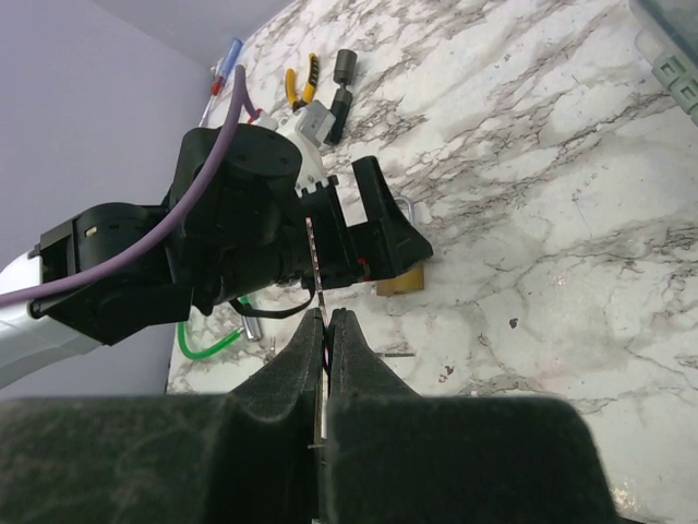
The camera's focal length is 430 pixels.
Tell me the distance from the camera to pixel column 465, row 233. Tell me briefly.
Answer: I'd say 43.8 centimetres.
quick q: pixel column 414, row 380 farther from cam than pixel column 252, row 47?
Answer: no
What margin of depth does pixel column 329, row 71 have over pixel column 520, row 296? Tell me briefly.
Answer: My estimate is 26.0 centimetres.
Say how much deeper pixel column 349, row 24 sits than pixel column 586, row 226. Tell me briefly.
Answer: 27.9 centimetres.
